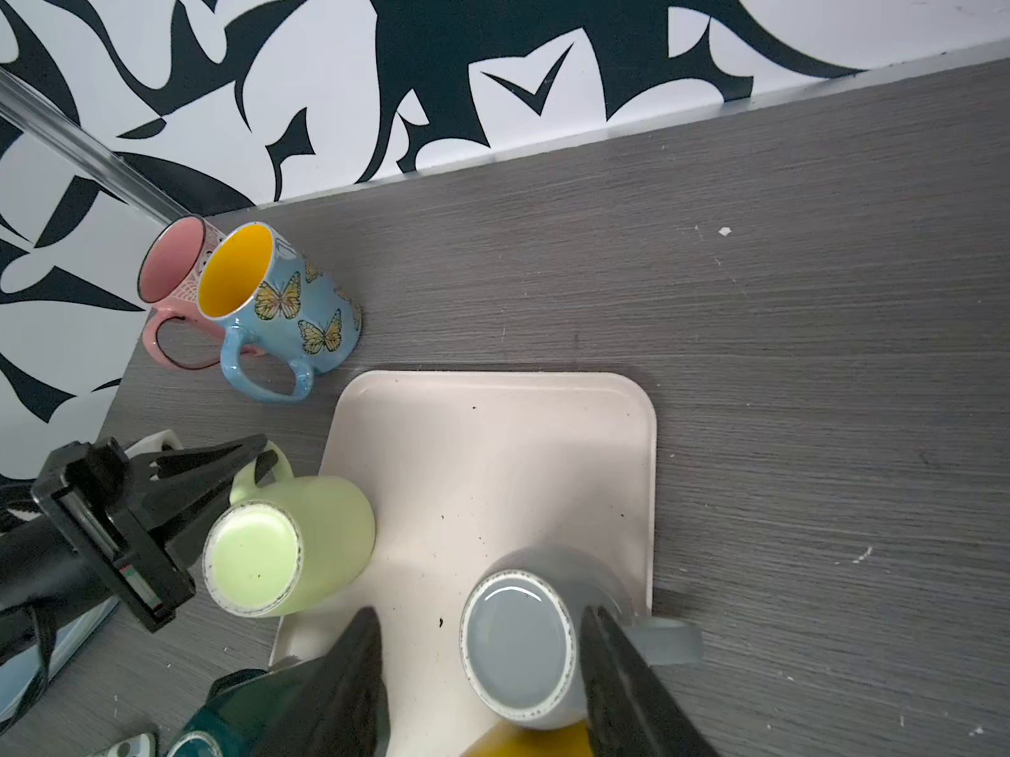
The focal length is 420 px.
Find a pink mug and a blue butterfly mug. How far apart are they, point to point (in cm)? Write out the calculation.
Pink mug: at (180, 250), depth ≈ 41.5 cm
Blue butterfly mug: at (281, 308), depth ≈ 34.2 cm
Offset across the image ≈ 14.7 cm
Depth offset = 41.5 - 34.2 = 7.3 cm
Total distance = √(offset across the image² + depth offset²) = √(14.7² + 7.3²) = 16.4 cm
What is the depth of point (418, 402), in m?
0.37
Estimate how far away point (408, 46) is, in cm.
39.0
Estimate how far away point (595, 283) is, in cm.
34.3
